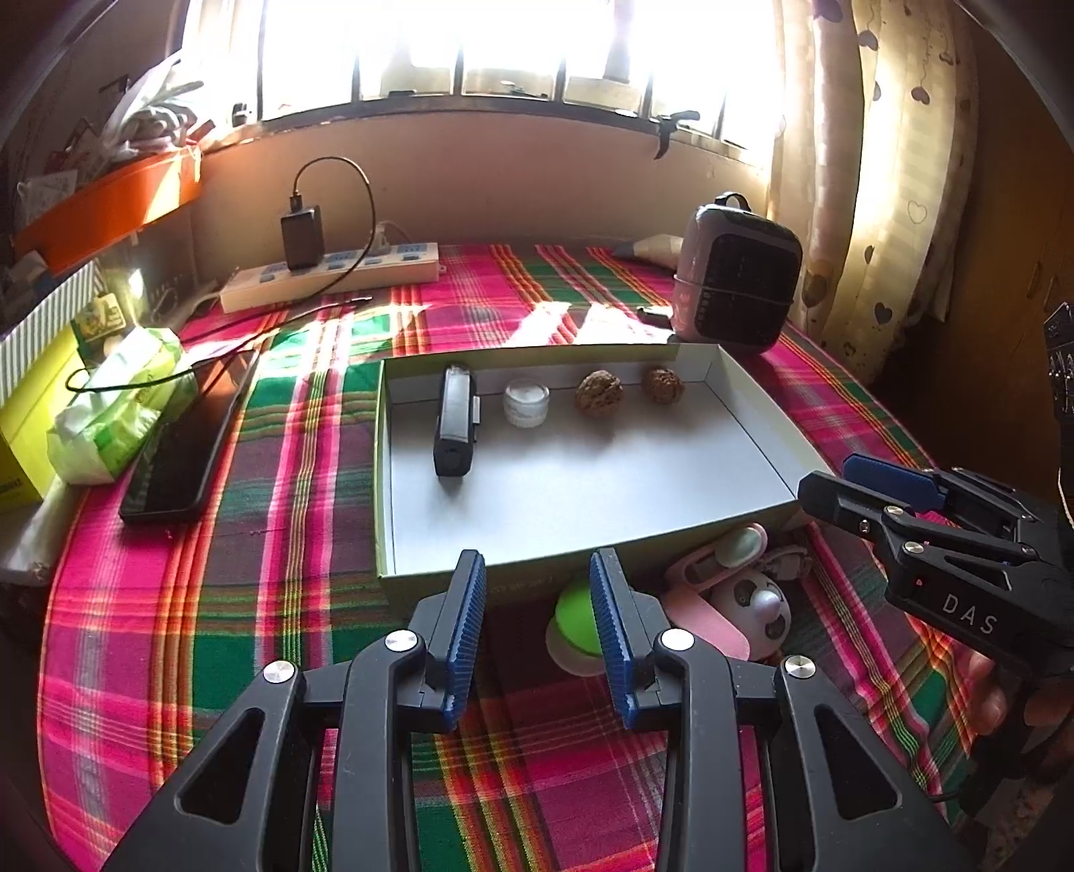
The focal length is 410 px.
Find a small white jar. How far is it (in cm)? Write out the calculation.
Location: (526, 400)
Opposite edges: (523, 428), (527, 380)
Apparent size = sqrt((527 - 523)**2 + (428 - 380)**2) = 48 px
True size ~ 2.9 cm
Distance from the camera = focal length * true size / apparent size = 410 * 2.9 / 48 = 24.8 cm
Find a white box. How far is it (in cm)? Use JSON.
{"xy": [751, 428], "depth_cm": 26.1}
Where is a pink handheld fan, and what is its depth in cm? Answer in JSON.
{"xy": [711, 591], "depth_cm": 16.2}
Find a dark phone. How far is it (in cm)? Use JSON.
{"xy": [188, 442], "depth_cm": 20.1}
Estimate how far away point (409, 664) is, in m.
0.07
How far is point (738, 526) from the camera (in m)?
0.17
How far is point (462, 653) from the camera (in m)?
0.08
